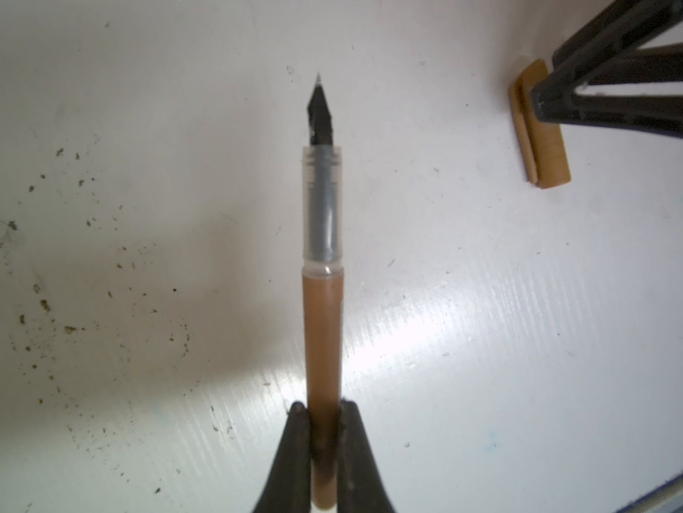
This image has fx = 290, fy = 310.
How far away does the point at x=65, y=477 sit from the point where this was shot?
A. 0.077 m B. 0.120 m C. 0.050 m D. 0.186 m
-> B
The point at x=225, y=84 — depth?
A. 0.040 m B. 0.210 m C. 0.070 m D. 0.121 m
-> D
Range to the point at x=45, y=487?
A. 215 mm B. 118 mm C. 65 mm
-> B
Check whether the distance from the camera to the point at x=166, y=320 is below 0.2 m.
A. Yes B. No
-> A
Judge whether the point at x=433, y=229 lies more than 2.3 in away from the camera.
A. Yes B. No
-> A
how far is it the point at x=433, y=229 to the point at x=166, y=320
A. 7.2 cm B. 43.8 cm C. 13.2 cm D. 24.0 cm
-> C
